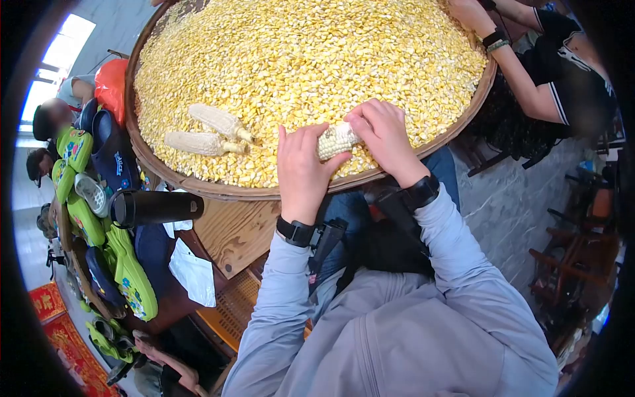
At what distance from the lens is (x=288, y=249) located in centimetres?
28.7

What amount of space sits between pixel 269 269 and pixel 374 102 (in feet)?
1.018

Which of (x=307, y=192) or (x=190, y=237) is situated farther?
(x=190, y=237)

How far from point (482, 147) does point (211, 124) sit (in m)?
1.149

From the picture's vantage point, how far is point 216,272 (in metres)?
0.455

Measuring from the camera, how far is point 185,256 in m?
0.457

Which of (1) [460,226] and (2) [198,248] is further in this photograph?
(2) [198,248]

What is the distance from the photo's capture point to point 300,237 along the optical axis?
0.289 metres

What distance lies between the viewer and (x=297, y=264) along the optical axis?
0.296m

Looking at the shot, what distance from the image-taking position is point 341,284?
1.229ft

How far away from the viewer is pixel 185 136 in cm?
33.6

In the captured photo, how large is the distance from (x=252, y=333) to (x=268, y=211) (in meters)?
0.254

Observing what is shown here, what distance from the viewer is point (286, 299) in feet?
0.962

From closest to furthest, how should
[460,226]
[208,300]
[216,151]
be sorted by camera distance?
1. [460,226]
2. [216,151]
3. [208,300]

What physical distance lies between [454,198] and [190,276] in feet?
2.548

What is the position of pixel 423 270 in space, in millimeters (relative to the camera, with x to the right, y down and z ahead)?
(206, 152, 356)

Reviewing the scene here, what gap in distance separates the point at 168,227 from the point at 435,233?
61.4 centimetres

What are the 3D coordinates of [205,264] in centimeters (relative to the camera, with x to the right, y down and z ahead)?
(-30.7, 18.1, 44.4)

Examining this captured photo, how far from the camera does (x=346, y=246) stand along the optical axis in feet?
1.342

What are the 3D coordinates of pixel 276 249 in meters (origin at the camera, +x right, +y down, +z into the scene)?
(-0.071, 0.082, 0.295)

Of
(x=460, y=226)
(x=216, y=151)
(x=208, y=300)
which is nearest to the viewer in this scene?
(x=460, y=226)

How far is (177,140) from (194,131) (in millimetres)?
50
